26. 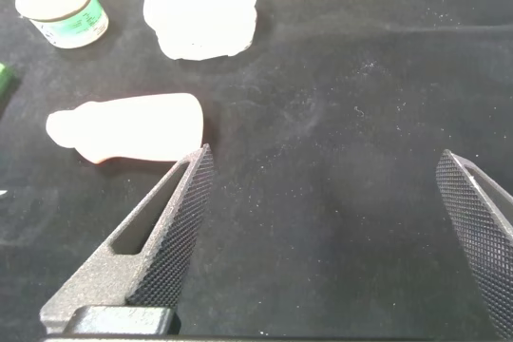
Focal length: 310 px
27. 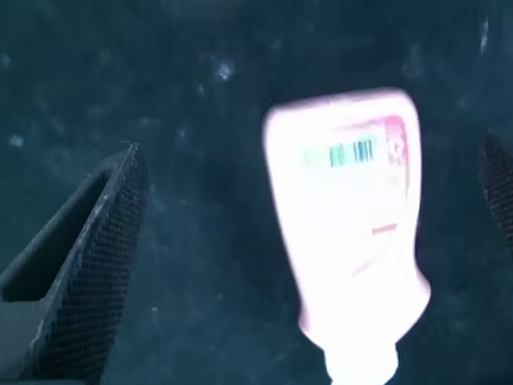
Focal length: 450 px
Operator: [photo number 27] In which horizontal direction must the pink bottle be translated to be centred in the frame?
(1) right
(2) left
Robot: 2
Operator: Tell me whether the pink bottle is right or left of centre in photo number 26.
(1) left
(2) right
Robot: 1
